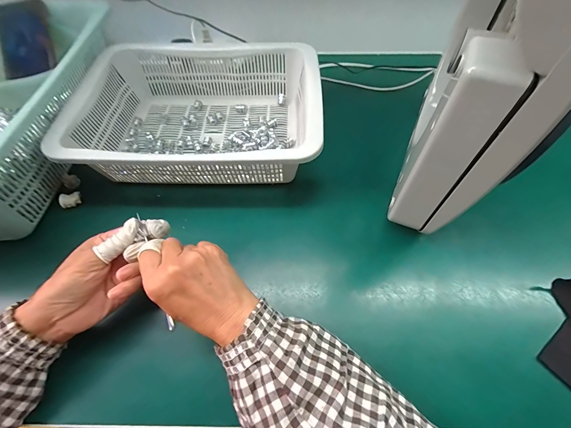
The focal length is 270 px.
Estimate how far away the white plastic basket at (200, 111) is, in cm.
39.8
